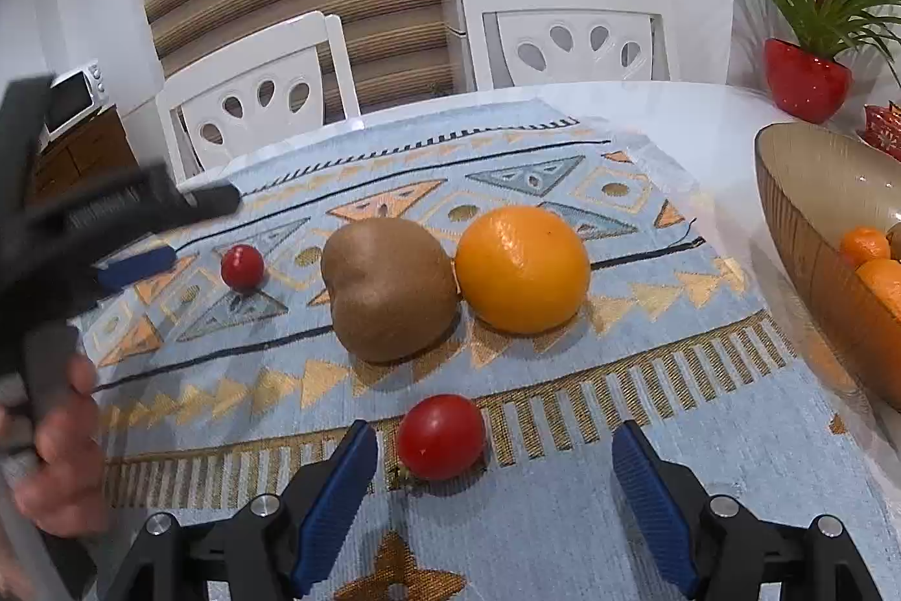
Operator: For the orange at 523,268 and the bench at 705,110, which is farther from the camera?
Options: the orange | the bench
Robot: the bench
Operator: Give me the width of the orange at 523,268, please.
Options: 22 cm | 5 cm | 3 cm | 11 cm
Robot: 5 cm
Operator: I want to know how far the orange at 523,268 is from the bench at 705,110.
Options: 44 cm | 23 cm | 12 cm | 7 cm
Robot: 44 cm
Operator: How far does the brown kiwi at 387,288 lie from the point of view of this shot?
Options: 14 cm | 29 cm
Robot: 14 cm
